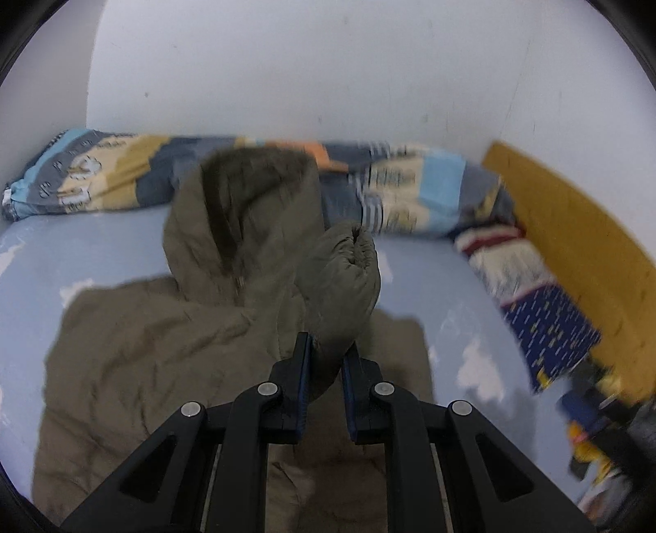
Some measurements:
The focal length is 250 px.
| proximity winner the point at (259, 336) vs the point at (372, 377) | the point at (372, 377) |
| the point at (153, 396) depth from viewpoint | 0.16 meters |
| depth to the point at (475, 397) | 0.33 meters |
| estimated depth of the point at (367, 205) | 0.57 meters |
